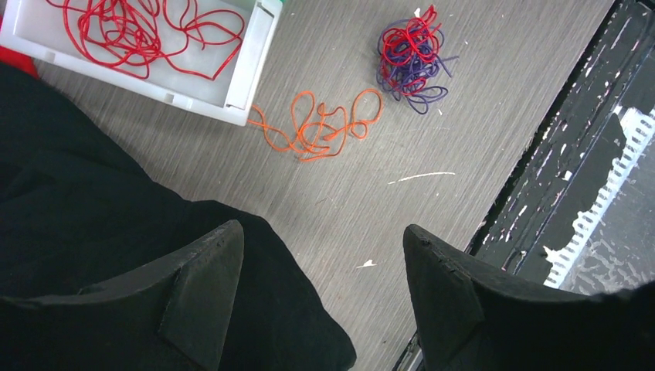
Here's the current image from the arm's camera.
Compute the lateral displacement of the white bin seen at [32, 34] from the center of the fingertips. Answer in meters. Digits only. Positive means right. -0.225
How far must I translate sideways so my jaws align with the black garment seen at [94, 220] (meters)? Digits only. Count right as positive. -0.172
Report the distance the black garment seen at [94, 220] lies ahead of the fingertips along the gripper's heading. Answer in meters. Digits only. 0.058
How much further along its pointing direction must the tool tip go to reach the level of the white bin (meters)? Digits only. 0.173
